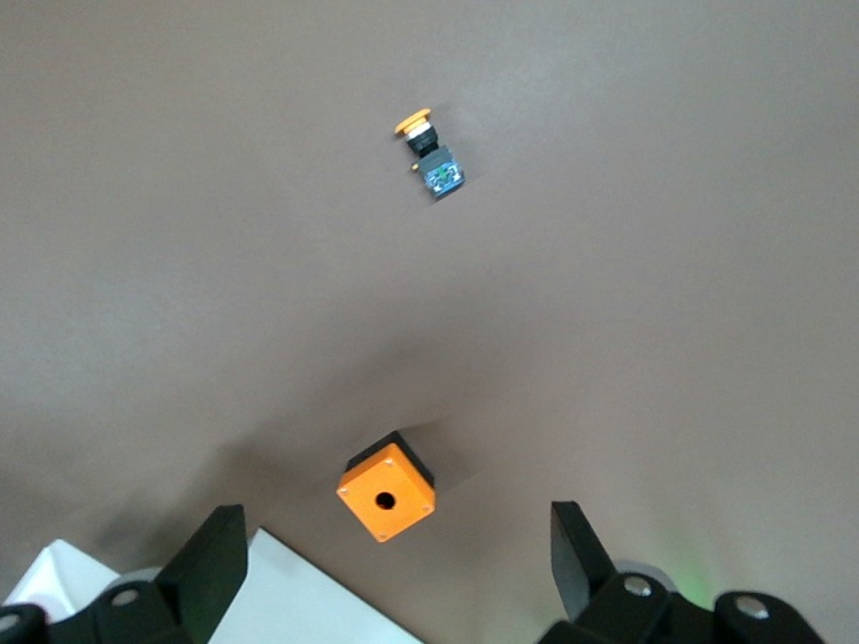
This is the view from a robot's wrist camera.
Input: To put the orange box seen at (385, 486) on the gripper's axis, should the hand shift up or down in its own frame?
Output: down
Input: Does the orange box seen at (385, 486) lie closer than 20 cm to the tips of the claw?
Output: no
